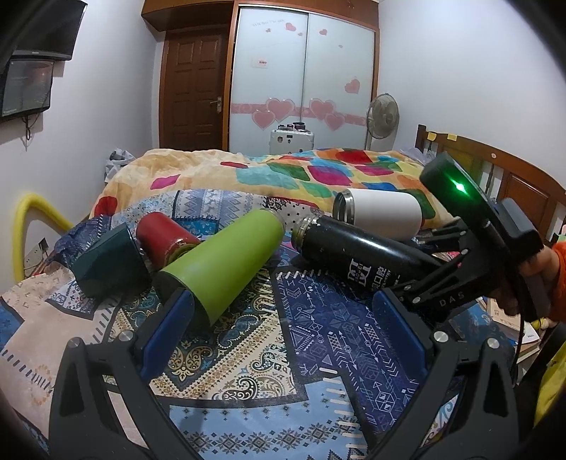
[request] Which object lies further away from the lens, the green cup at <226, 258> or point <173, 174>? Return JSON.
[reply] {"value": "point <173, 174>"}
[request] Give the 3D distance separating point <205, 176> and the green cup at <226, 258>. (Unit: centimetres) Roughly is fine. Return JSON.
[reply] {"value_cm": 43}
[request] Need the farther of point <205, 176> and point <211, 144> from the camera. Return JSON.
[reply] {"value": "point <211, 144>"}
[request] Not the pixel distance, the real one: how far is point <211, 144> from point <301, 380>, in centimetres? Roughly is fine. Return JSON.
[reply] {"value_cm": 275}
